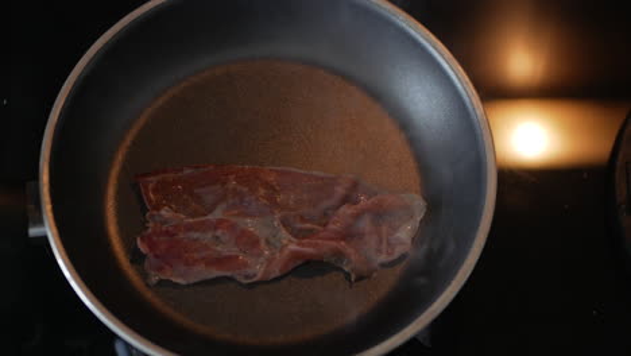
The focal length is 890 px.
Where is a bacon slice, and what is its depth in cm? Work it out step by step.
Pixel: (270, 223)
Endpoints: (148, 223), (418, 223)
Size in pixels = 418 - 148 = 270 px
Real size ≈ 16.0 cm
Distance = focal length * real size / size in pixels = 890 * 16.0 / 270 = 52.7 cm
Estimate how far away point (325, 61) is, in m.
0.57
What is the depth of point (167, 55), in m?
0.57
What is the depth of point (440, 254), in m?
0.52
